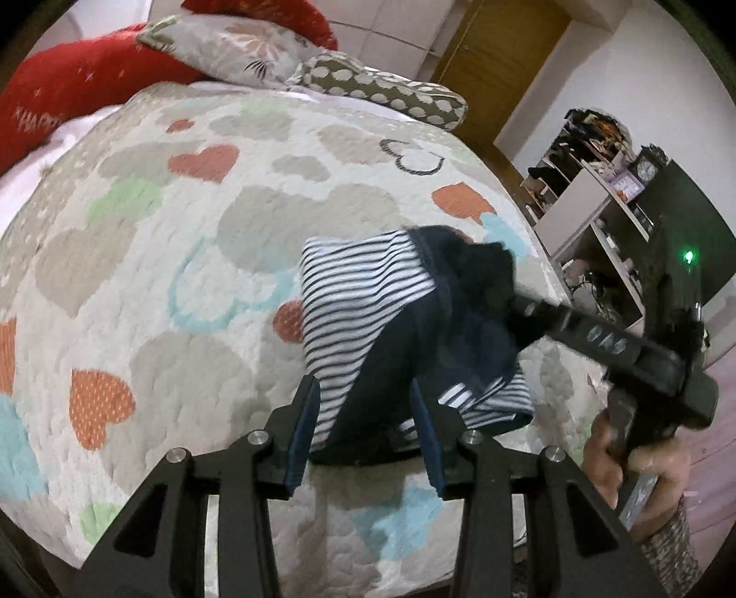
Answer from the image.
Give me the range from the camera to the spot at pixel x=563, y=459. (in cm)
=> 5.9 centimeters
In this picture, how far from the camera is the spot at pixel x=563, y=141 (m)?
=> 1.435 meters
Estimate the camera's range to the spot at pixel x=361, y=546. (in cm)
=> 12.5 centimeters
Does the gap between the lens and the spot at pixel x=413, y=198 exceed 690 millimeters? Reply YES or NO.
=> NO
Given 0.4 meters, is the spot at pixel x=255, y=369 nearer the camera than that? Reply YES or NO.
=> YES
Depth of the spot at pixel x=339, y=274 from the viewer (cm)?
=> 18.2 centimeters
